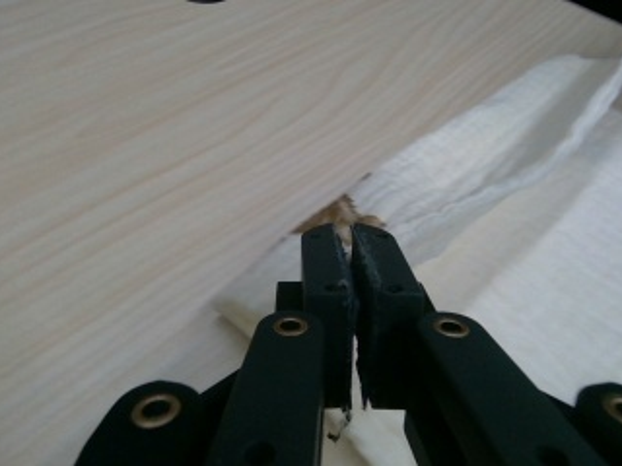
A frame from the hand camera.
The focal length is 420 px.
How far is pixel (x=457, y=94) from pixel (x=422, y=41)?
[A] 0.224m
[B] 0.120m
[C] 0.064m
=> C
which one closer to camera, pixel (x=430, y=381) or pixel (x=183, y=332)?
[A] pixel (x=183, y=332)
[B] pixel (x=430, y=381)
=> B
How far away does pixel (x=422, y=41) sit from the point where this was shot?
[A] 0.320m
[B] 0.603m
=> A
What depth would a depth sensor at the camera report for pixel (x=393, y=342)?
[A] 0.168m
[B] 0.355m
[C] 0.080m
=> C
